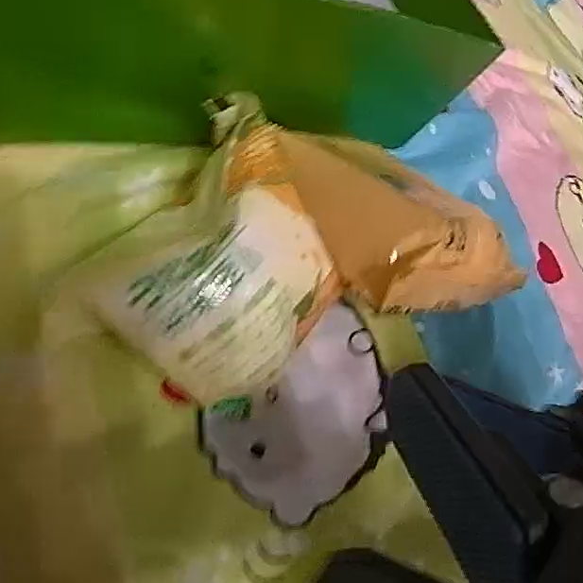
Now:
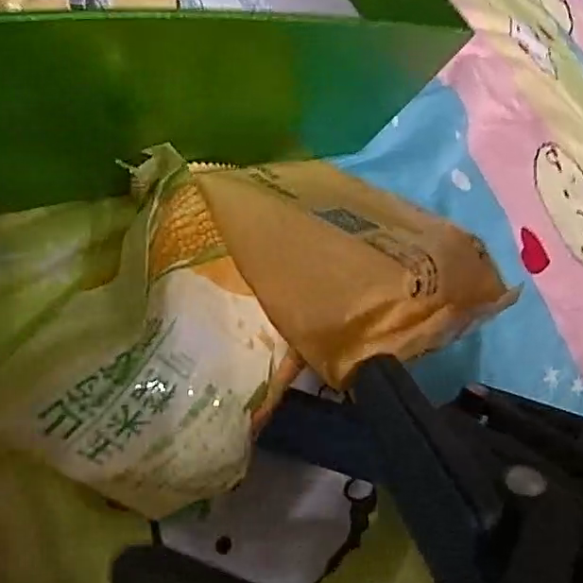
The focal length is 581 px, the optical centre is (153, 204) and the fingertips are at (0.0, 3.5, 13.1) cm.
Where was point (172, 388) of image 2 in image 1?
[240, 276]
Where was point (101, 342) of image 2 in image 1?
[182, 240]
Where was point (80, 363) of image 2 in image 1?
[164, 252]
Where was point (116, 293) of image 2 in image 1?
[193, 210]
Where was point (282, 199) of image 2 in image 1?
[336, 157]
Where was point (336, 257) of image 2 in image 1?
[382, 204]
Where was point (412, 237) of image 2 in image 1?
[447, 203]
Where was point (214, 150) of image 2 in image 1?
[281, 114]
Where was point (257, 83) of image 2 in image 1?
[320, 60]
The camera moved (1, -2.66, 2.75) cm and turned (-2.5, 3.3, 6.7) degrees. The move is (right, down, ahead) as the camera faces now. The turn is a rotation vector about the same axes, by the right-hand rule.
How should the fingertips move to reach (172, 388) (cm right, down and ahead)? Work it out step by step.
In image 1: (240, 276)
Lens distortion: small
Corrected for the turn = (240, 276) rotated by (2.5, -3.3, -6.7) degrees = (212, 241)
Disparity in y = 241 - 388 = -147 px
Pixels from centre = 241 - 204 = 37 px
Depth = (focal length * move down - pixels from centre * move ahead) / disparity = (581 * (-2.66) - 37 * 2.75) / (-147) = (-1545.46 - 101.75) / (-147) = -1647.21 / (-147) = 11.2 cm
Right of the camera ≈ 0.4 cm
Down from the camera ≈ 3.7 cm
Offset = (right, down, depth) - fingertips = (0.4, 3.7, 11.2) - (0.0, 3.5, 13.1) = (0.4, 0.2, -1.9) cm
If I closed now, would that point be between the fingertips? yes
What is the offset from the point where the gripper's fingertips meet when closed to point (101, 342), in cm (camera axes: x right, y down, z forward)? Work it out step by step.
In image 1: (182, 240)
Lens distortion: small
Corrected for the turn = (182, 240) rotated by (2.5, -3.3, -6.7) degrees = (151, 213)
Disparity in y = 213 - 342 = -129 px
Pixels from centre = 213 - 204 = 9 px
Depth = (focal length * move down - pixels from centre * move ahead) / disparity = (581 * (-2.66) - 9 * 2.75) / (-129) = (-1545.46 - 24.75) / (-129) = -1570.21 / (-129) = 12.2 cm
Right of the camera = (x - centre x) * depth / focal length = (101 - 153) * 12.2 / 581 = -1.1 cm
Down from the camera = (y - centre y) * depth / focal length = (342 - 204) * 12.2 / 581 = 2.9 cm
Offset = (right, down, depth) - fingertips = (-1.1, 2.9, 12.2) - (0.0, 3.5, 13.1) = (-1.1, -0.6, -0.9) cm
If I closed now, would that point be between the fingertips? yes
